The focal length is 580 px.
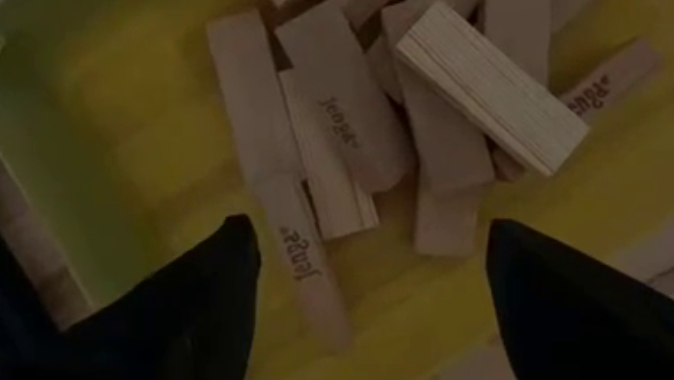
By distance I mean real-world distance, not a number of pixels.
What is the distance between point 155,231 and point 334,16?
4.81 inches

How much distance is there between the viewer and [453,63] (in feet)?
0.668

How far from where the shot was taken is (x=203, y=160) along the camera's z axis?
254 mm

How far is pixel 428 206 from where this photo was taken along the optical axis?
23.1 cm

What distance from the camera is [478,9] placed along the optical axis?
22.6 centimetres

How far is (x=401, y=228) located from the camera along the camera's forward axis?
9.84 inches

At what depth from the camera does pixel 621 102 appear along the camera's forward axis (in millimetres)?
222

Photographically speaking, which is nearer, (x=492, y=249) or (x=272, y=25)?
(x=492, y=249)

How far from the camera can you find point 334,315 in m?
0.224

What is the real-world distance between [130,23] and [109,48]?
0.015m

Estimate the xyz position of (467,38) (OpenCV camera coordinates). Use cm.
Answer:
(4.6, -5.4, 20.3)

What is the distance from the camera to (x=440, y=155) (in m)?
0.219

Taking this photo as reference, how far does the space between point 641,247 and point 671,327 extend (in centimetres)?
20.5

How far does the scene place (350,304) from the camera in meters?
0.253

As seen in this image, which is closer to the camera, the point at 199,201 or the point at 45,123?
the point at 45,123

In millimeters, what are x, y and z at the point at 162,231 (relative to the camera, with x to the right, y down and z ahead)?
(-78, 18, 256)

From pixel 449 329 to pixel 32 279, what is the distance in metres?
0.185

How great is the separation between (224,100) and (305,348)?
0.114 meters

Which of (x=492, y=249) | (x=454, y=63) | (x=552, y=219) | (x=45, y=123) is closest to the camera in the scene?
(x=492, y=249)

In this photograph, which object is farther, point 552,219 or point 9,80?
point 552,219

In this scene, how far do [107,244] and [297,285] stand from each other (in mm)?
75

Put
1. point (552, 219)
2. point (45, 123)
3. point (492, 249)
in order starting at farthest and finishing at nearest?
1. point (552, 219)
2. point (45, 123)
3. point (492, 249)

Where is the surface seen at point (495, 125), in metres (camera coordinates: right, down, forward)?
(0.056, -0.023, 0.204)
